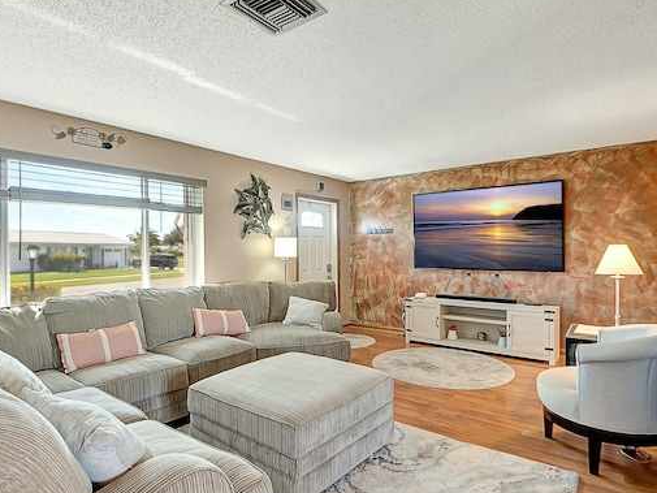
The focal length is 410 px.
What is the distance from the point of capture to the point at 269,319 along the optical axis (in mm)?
4430

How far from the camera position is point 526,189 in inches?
194

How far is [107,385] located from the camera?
2515mm

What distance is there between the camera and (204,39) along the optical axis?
6.96 ft

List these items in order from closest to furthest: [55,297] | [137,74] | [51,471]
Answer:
[51,471] < [137,74] < [55,297]

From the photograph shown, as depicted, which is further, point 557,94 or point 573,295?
point 573,295

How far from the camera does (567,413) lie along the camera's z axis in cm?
243

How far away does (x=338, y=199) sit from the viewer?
636 centimetres

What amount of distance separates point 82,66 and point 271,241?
3.04 metres

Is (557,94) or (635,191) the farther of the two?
(635,191)

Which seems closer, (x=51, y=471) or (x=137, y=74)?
(x=51, y=471)

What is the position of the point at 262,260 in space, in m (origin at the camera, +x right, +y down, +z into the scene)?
(-0.83, 0.18, 5.08)

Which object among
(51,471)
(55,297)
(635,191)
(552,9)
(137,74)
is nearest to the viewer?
(51,471)

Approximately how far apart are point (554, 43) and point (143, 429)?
9.19 feet

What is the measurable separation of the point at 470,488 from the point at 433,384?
1642 millimetres

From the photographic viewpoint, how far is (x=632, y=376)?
2217 mm

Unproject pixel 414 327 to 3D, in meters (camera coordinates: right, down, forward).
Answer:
(1.14, 1.07, 5.43)

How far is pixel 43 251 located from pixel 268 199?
2.46 meters

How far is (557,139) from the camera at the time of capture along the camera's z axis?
4160mm

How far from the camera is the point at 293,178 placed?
18.2 feet

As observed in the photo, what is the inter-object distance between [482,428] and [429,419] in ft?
1.18

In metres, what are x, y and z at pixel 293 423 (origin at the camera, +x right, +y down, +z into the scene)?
(-0.17, 0.84, 1.94)

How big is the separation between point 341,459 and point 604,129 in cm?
372
